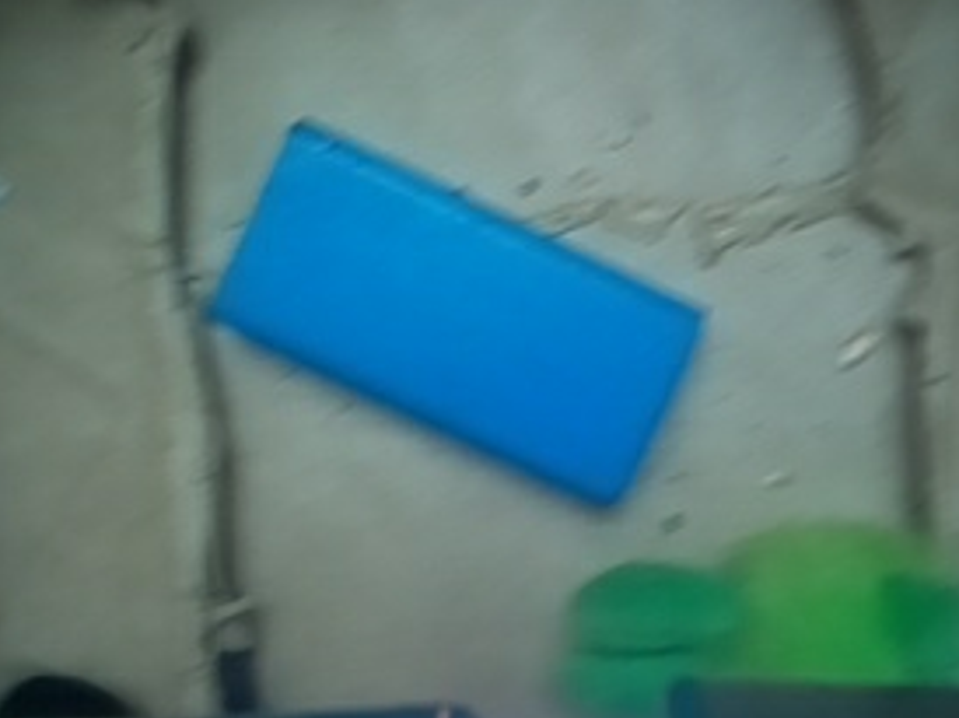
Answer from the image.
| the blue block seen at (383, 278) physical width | 3.0 cm |
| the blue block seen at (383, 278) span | 6.3 cm |
